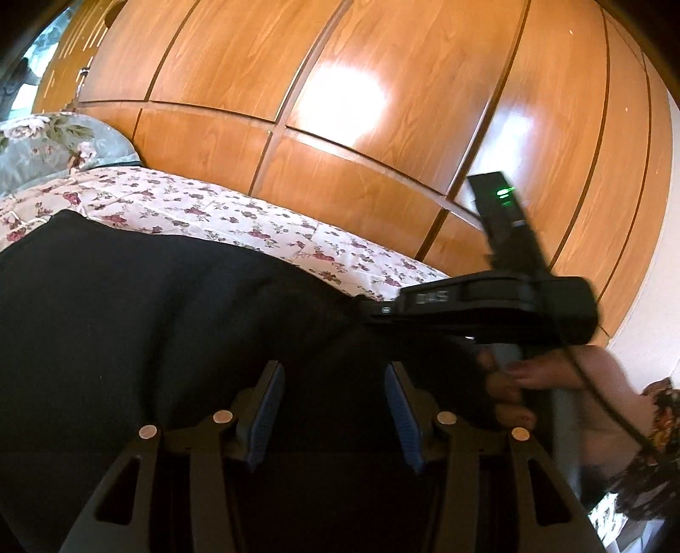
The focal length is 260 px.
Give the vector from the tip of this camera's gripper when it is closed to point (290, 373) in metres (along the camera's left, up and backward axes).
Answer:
(0.021, -0.003, 0.008)

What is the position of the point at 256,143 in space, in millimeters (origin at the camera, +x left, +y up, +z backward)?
(162, 314, -456)

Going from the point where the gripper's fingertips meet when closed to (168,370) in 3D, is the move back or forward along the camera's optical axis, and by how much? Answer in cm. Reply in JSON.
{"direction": "back", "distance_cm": 3.6}

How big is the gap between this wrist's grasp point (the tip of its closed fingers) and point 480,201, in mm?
131

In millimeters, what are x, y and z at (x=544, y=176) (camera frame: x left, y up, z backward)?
(-521, 297, -446)

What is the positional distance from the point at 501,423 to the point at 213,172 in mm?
617

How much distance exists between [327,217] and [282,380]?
0.463 m

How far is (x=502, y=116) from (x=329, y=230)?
0.488 metres

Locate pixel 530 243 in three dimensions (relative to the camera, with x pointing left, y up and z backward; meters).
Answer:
(-0.110, 0.029, -0.116)

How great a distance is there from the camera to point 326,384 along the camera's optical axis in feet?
0.415

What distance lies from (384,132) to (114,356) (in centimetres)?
54.0

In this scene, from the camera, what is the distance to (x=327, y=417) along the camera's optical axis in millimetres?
114

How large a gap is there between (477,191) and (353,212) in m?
0.401

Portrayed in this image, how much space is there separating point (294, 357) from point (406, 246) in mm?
479

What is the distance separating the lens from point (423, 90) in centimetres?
39.2

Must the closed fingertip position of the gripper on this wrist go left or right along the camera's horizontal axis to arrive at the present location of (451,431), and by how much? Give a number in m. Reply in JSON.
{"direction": "right", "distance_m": 0.037}

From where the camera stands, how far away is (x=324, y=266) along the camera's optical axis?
311mm

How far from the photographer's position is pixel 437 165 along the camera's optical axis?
1.538 feet

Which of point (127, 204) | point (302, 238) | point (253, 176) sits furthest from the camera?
point (253, 176)

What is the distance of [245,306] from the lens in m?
0.134

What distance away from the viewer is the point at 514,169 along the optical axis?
1.479ft

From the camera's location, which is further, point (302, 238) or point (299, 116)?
point (299, 116)

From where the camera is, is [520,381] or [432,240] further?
[432,240]

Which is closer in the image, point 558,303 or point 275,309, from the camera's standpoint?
point 558,303

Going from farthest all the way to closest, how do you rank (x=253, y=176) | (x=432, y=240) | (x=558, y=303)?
(x=432, y=240) > (x=253, y=176) > (x=558, y=303)

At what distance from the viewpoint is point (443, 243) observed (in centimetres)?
54.4

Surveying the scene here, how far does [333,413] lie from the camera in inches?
4.56
